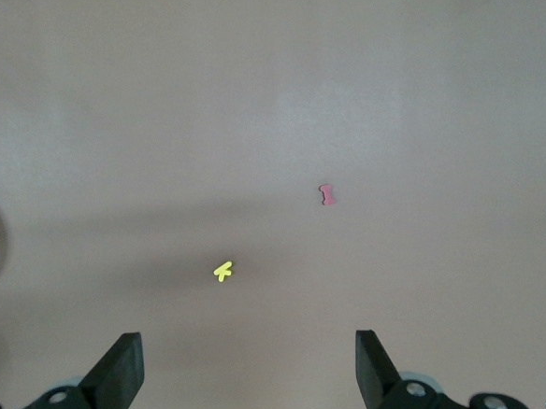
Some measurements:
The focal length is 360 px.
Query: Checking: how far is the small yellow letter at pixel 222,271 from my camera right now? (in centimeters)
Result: 59.3 centimeters
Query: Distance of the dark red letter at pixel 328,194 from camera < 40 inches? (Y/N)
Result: Y
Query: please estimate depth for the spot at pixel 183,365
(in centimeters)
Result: 62.0 centimeters
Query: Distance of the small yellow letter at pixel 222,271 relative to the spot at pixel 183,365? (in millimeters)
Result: 185 millimeters
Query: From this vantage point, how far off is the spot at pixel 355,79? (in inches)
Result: 22.1 inches
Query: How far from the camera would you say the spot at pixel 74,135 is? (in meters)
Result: 0.573 meters
